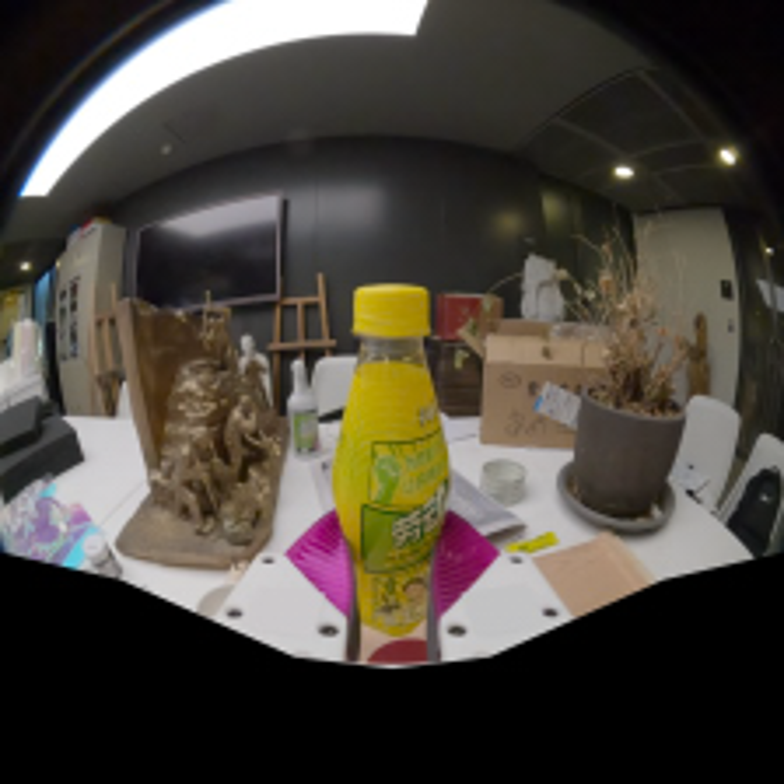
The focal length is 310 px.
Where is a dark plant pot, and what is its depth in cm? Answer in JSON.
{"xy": [624, 460], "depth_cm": 35.7}
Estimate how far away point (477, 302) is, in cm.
191.0
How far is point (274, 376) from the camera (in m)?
2.246
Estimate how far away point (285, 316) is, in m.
2.212
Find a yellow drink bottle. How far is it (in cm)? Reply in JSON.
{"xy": [390, 470], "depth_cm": 10.2}
